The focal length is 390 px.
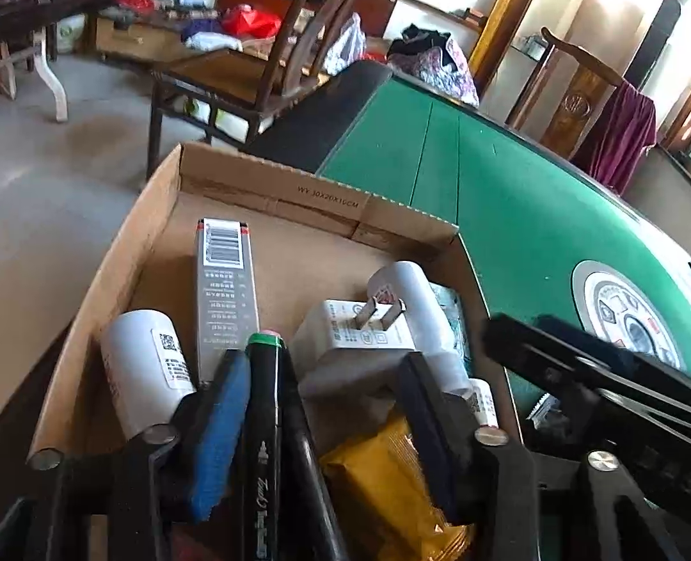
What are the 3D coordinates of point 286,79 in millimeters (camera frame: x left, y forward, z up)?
(162, 1020, 576)

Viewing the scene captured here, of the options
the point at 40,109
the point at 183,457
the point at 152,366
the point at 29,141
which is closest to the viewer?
the point at 183,457

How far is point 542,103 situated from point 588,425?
1569 millimetres

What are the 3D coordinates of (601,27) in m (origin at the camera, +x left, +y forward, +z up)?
(-1.393, 1.444, 1.319)

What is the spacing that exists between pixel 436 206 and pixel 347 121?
14.9 cm

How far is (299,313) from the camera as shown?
216 mm

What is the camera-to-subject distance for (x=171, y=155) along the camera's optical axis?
0.206 m

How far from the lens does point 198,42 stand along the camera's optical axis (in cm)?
148.1

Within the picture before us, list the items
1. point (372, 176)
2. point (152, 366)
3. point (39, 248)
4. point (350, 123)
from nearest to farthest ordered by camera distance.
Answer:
point (152, 366), point (372, 176), point (350, 123), point (39, 248)

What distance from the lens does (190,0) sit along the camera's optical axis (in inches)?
75.69

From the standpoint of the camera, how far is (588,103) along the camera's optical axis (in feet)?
3.562

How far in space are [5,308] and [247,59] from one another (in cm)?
112.7

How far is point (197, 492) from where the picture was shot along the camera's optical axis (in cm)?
6.4

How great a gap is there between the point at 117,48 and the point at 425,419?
2.616 m

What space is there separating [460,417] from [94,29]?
9.366ft

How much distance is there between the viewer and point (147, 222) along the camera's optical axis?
0.190m

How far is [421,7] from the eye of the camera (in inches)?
70.88

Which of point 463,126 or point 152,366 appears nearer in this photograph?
point 152,366

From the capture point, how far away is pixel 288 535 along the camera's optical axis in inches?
4.64

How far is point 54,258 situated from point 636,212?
1572mm

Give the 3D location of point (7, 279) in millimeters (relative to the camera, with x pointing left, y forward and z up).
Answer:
(1008, 865, -7)

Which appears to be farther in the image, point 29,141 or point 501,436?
point 29,141

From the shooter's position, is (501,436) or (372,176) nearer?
(501,436)
